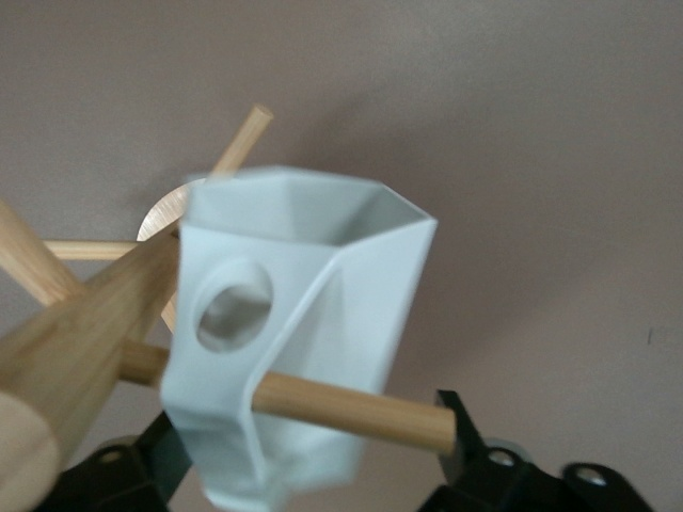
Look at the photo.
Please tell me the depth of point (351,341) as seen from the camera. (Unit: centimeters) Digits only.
12.9

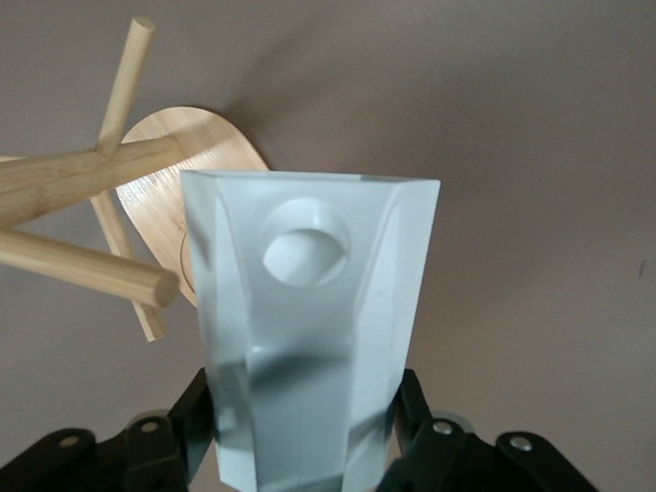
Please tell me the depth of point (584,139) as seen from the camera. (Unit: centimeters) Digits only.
37.6

